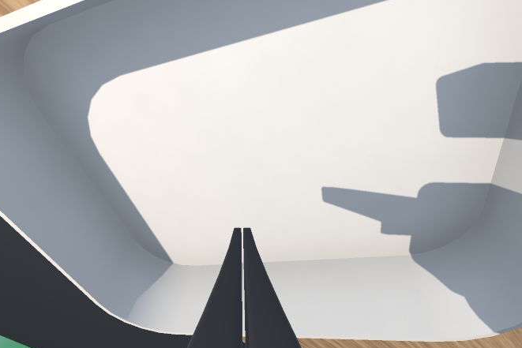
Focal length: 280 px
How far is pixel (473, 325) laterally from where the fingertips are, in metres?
Right by 0.14 metres
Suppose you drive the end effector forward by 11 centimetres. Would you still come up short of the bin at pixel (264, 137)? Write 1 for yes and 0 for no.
0
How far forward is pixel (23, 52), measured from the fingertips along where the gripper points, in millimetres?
About 71 millimetres
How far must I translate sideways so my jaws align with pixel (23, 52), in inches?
Left by 5 inches
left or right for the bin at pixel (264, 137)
Right
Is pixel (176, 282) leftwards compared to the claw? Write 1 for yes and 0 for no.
1
